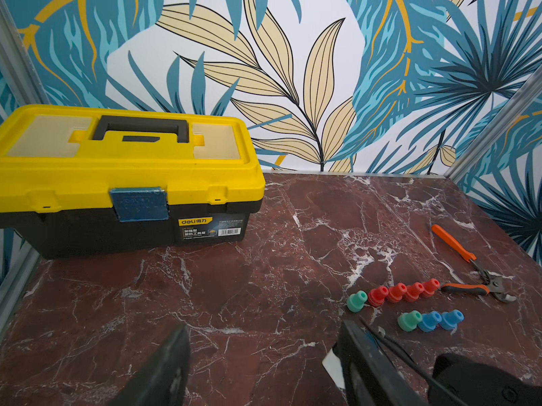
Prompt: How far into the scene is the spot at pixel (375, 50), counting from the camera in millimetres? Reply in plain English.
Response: Relative to the camera, the spot at pixel (375, 50) sits at a depth of 520 millimetres.

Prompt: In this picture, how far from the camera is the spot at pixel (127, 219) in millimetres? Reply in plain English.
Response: The z-distance from the camera to the spot at pixel (127, 219) is 318 millimetres.

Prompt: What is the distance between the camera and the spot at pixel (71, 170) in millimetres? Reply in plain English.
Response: The spot at pixel (71, 170) is at a depth of 265 millimetres.

